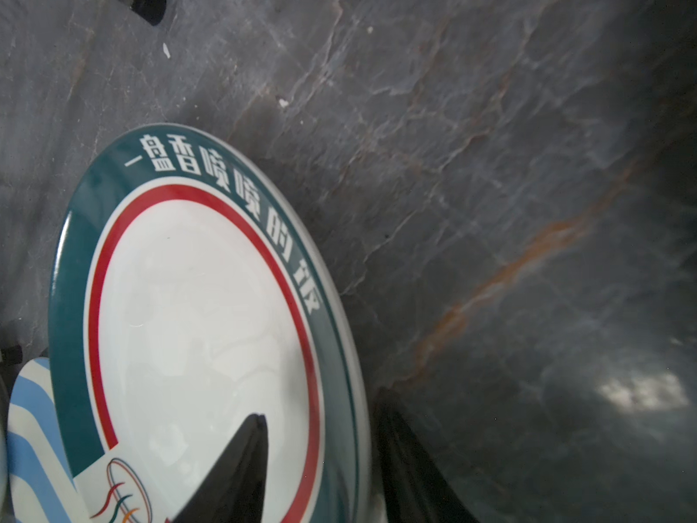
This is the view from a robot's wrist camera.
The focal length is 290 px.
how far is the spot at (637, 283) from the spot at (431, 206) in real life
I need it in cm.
4.8 centimetres

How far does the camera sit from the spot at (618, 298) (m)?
0.074 metres

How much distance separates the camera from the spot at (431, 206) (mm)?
90 millimetres

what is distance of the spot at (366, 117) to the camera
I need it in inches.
3.8 inches

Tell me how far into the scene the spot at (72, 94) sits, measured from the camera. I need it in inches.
7.0 inches

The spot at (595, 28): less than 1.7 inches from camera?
no

